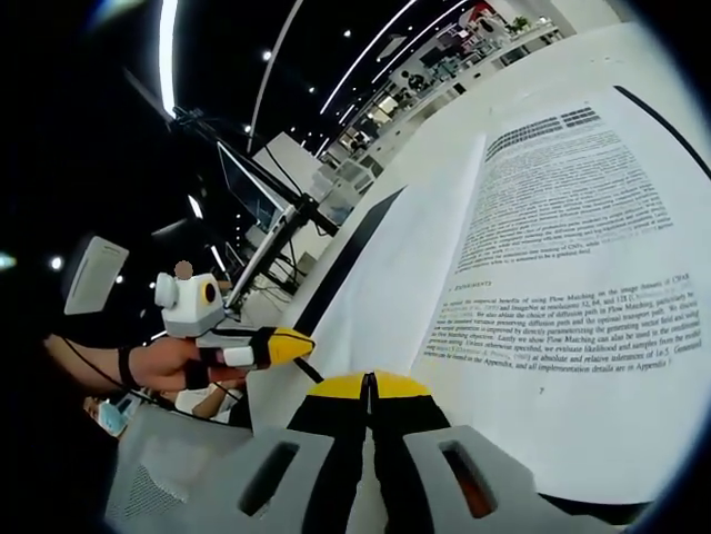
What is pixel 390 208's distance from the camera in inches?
13.96

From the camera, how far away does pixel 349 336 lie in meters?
0.19

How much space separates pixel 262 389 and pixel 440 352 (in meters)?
0.30

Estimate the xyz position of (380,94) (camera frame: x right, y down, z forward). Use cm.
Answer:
(38.1, -426.3, 443.8)

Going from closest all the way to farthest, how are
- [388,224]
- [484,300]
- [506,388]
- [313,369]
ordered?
1. [506,388]
2. [484,300]
3. [313,369]
4. [388,224]

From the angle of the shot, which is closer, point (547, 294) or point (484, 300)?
point (547, 294)

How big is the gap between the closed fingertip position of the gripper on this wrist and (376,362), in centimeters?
1.7

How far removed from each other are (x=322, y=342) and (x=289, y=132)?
5.86 meters

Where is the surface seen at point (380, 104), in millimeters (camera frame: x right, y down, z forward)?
(373, -3935, 4474)

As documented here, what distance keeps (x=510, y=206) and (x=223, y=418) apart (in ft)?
3.58

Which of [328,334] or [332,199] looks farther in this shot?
[332,199]

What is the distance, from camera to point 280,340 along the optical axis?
23.1 cm

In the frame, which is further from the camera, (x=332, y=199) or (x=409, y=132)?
(x=332, y=199)

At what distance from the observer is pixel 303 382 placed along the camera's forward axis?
21.7 cm

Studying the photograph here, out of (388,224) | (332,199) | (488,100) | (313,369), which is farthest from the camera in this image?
(332,199)

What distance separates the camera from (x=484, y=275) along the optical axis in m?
0.11

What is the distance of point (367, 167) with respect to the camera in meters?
2.99

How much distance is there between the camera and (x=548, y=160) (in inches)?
4.47

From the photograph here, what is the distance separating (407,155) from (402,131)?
2029 mm

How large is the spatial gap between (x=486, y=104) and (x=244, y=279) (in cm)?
63.1

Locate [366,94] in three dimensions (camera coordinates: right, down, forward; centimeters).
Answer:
(3.7, -440.9, 460.1)

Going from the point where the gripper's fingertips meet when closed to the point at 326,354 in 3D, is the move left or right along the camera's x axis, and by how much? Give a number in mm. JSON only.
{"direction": "left", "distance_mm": 40}

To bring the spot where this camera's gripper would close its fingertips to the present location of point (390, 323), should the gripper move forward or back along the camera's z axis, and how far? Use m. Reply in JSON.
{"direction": "forward", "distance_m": 0.032}

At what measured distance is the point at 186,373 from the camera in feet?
0.65

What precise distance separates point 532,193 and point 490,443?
13.8 cm

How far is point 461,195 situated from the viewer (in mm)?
190

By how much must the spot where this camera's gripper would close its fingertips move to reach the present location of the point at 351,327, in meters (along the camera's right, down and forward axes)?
(-0.015, -0.014, 0.075)
